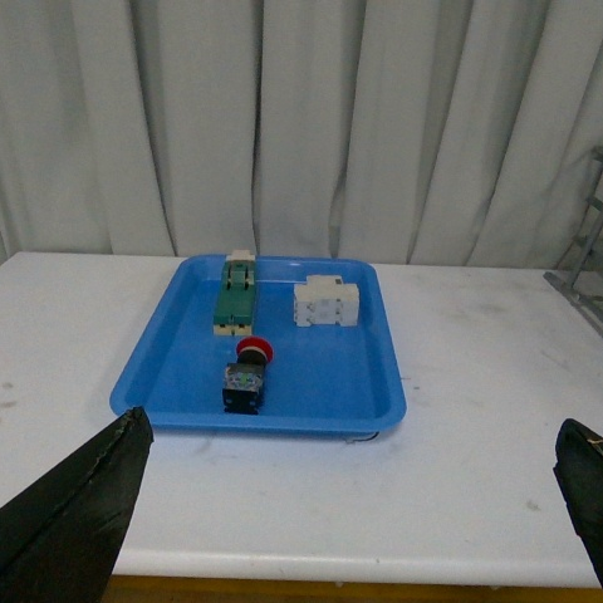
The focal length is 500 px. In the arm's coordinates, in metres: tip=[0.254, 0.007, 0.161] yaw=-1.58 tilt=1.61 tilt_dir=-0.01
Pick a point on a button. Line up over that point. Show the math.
Button: at (245, 376)
Where the gripper would land: below the image
Gap right in the image ≈ -0.052 m
Gap up in the image ≈ 0.306 m
Image right, in the arm's axes = (cos(yaw), sin(yaw)) = (cos(-1.58), sin(-1.58)) = (-0.009, -1.000)
Image up, in the arm's axes = (-sin(yaw), cos(yaw)) = (1.000, -0.009)
Move = gap right · image right + gap up · image up = -0.052 · (-0.009, -1.000) + 0.306 · (1.000, -0.009) = (0.306, 0.049) m
New position = tip + move = (0.254, 0.007) + (0.306, 0.049) = (0.560, 0.056) m
Length of the move = √(0.306² + 0.049²) = 0.310 m
Lined up before moving (within 0.02 m)? 0.310 ≥ 0.02, so no
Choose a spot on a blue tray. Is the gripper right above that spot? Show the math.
Blue tray: at (313, 388)
Where the gripper would land: below the image
Gap right in the image ≈ 0.013 m
Gap up in the image ≈ 0.328 m
Image right, in the arm's axes = (cos(yaw), sin(yaw)) = (cos(-1.58), sin(-1.58)) = (-0.009, -1.000)
Image up, in the arm's axes = (-sin(yaw), cos(yaw)) = (1.000, -0.009)
Move = gap right · image right + gap up · image up = 0.013 · (-0.009, -1.000) + 0.328 · (1.000, -0.009) = (0.328, -0.016) m
New position = tip + move = (0.254, 0.007) + (0.328, -0.016) = (0.582, -0.009) m
Length of the move = √(0.328² + (-0.016)²) = 0.328 m
Lined up (within 0.02 m)? 0.328 ≥ 0.02, so no
